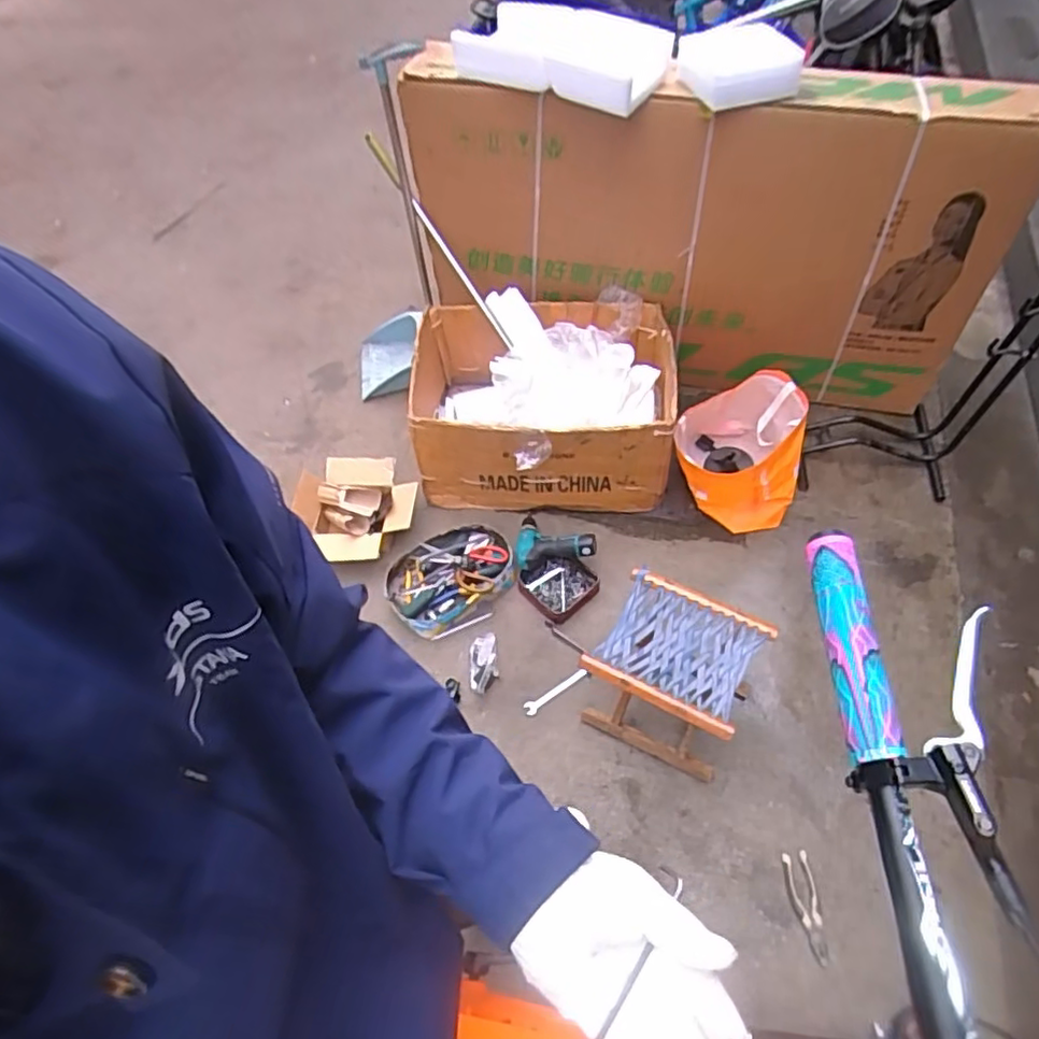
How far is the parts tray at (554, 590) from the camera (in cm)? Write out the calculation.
Edges: (533, 561), (579, 610)
True span parallel to the image plane ≈ 16.9 cm
Span in the image = √((579 - 533)² + (610 - 561)²) = 67 px
Focal length ≈ 680 px
Depth = focal length · true span / span in the image = 680 · 16.9 / 67 = 171.5 cm
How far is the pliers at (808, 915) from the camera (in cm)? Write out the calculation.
Edges: (793, 854), (821, 967)
True span parallel to the image plane ≈ 22.4 cm
Span in the image = √((821 - 793)² + (967 - 854)²) = 116 px
Depth = focal length · true span / span in the image = 680 · 22.4 / 116 = 131.3 cm
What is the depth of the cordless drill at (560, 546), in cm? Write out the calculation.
Edges: (515, 542), (596, 542)
True span parallel to the image plane ≈ 20.4 cm
Span in the image = 596 - 515 = 81 px
Depth = focal length · true span / span in the image = 680 · 20.4 / 81 = 171.3 cm
